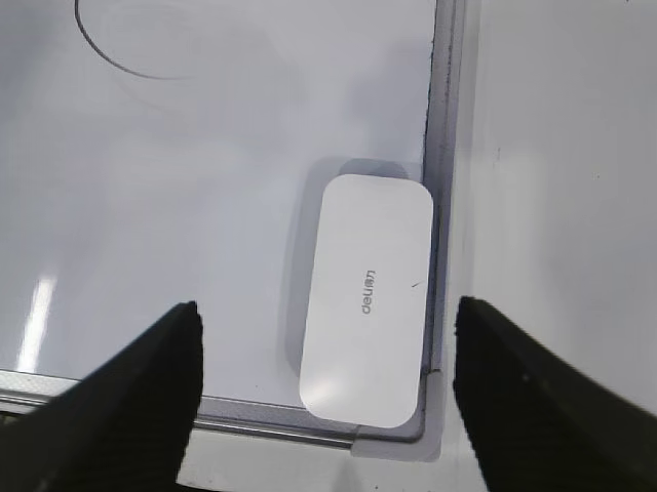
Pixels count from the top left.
In camera coordinates, the white eraser at (366, 297) has a depth of 261 mm.
A string stretched from the white eraser at (366, 297) to the white table at (554, 204) would measure 132 mm.
Judging by eye, the white table at (554, 204) is 302 mm from the camera.
The camera sees the point at (459, 221) at a depth of 305 mm.
The estimated depth of the point at (618, 192) from the camera is 301 mm.
